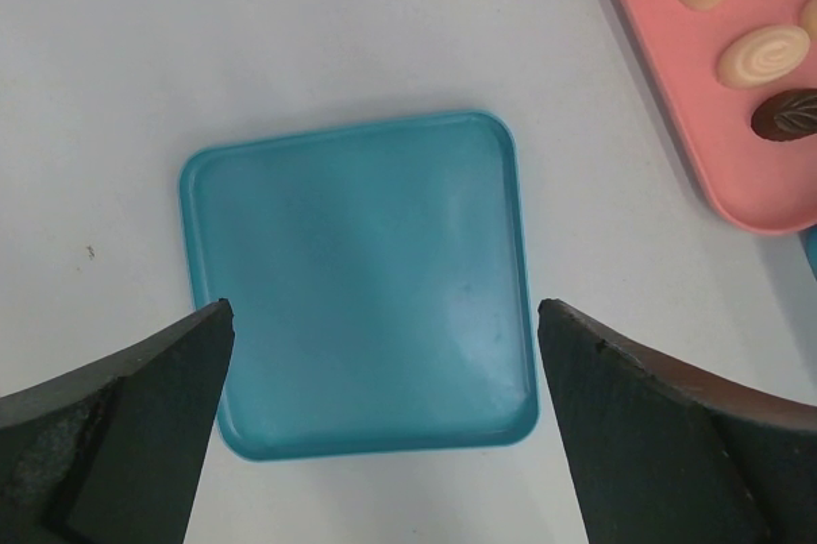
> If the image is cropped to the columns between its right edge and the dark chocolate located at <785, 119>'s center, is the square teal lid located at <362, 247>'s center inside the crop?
No.
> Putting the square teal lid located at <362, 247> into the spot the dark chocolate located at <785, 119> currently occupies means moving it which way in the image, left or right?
Right.
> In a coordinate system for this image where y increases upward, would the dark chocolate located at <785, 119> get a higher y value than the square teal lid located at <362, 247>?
Yes.
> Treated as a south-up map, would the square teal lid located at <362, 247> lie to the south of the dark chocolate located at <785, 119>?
No.
